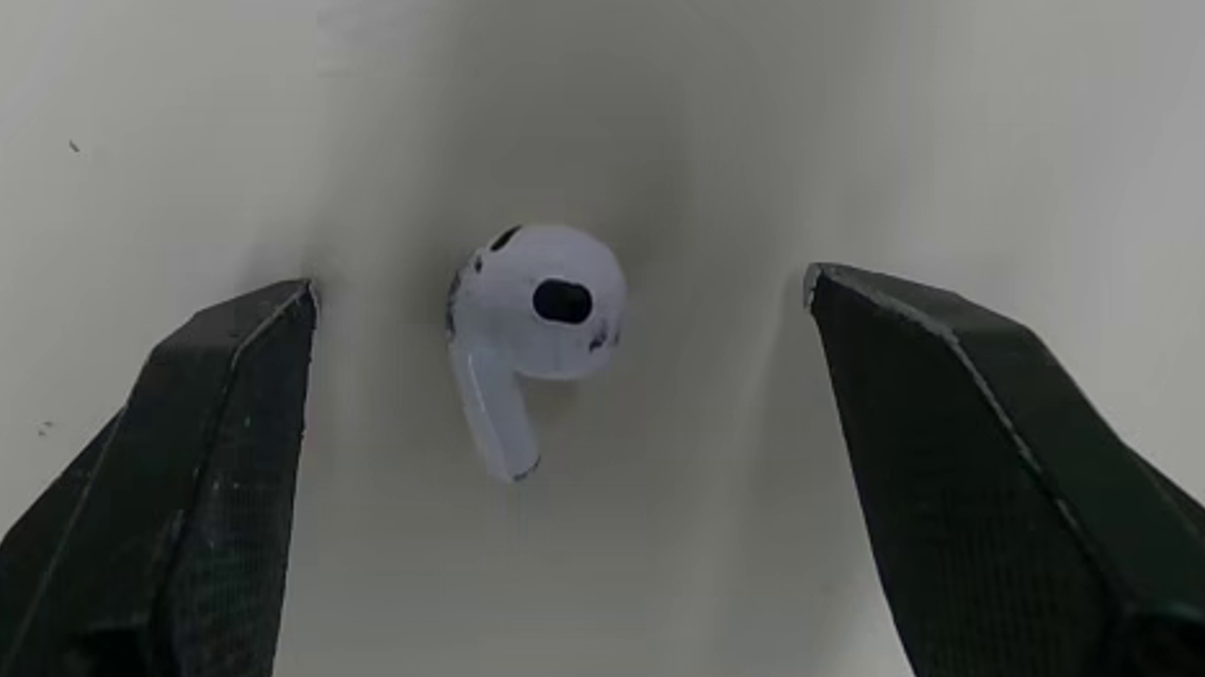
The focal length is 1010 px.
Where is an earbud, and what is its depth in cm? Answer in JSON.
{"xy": [536, 305], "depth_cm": 9.8}
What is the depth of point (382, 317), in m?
0.104
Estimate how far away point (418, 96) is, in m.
0.097
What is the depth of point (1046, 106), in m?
0.101
